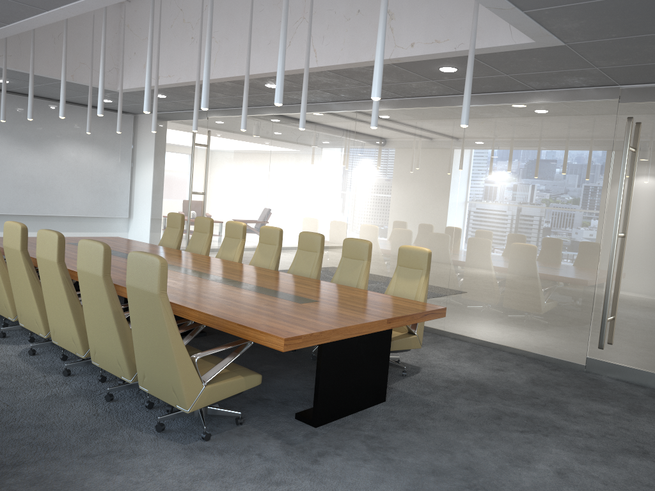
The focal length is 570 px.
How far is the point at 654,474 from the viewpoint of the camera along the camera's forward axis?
171 inches

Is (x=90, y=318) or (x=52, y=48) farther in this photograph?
(x=52, y=48)

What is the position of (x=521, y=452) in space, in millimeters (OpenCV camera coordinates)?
(1554, 1661, 4540)

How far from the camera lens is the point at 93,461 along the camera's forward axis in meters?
3.84

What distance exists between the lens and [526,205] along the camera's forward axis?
7.53 meters

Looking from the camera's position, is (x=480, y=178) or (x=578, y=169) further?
(x=480, y=178)

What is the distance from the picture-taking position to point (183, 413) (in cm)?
449

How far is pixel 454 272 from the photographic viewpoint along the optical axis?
27.0 ft

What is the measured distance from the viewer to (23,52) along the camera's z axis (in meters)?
8.97

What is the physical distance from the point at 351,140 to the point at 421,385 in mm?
4757

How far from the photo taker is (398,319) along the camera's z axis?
5085 mm

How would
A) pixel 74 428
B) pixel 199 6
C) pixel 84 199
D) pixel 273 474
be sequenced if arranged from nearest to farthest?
pixel 273 474 < pixel 74 428 < pixel 199 6 < pixel 84 199

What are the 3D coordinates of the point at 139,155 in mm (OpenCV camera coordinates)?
(-4568, -2202, 13801)

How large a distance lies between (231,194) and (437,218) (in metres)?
4.79

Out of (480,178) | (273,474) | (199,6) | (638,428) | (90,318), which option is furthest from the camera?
(199,6)

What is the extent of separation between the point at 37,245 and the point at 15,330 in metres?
2.21

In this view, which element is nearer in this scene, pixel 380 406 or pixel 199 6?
pixel 380 406

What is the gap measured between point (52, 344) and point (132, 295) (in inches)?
98.6

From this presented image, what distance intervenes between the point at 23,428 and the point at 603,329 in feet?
20.0

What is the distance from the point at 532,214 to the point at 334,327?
4150mm

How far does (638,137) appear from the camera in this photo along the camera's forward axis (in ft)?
21.9

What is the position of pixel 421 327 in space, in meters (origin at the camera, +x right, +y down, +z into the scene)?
(1.06, 0.93, 6.44)

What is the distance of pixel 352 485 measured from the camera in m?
3.81
